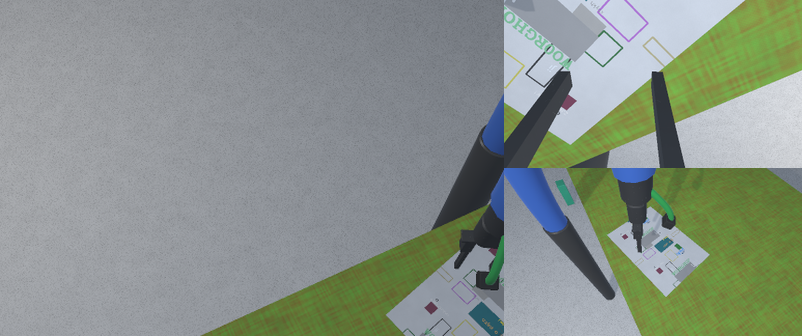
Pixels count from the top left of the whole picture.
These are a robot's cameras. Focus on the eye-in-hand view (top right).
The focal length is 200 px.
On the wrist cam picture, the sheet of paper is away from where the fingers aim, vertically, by 39 millimetres up.
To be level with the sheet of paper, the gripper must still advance 57 millimetres.
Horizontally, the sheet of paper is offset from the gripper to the left.
